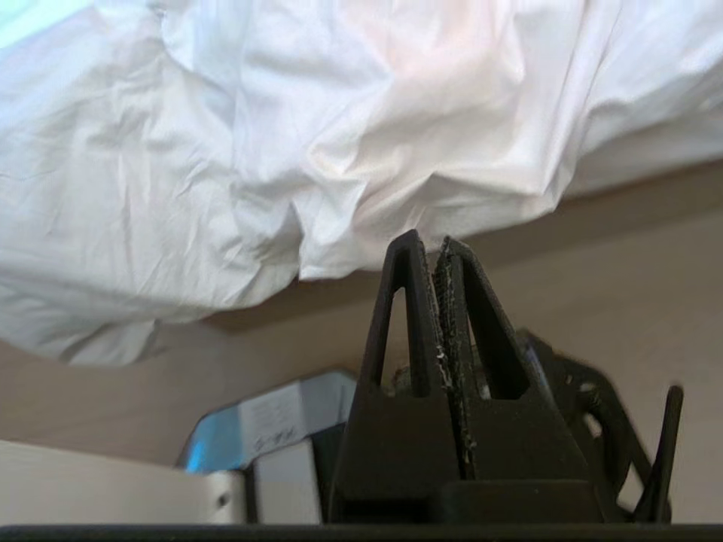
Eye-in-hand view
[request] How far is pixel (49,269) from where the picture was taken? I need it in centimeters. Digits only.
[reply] 49.6
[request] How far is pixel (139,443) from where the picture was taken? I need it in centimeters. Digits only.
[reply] 106.4
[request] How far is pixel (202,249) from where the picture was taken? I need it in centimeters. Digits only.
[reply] 52.4
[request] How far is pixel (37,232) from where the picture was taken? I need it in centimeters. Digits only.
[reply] 48.0
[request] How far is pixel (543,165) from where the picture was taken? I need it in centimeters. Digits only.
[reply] 36.4
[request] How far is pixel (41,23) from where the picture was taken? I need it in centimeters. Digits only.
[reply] 47.8
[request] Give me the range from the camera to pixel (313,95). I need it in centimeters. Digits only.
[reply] 33.4
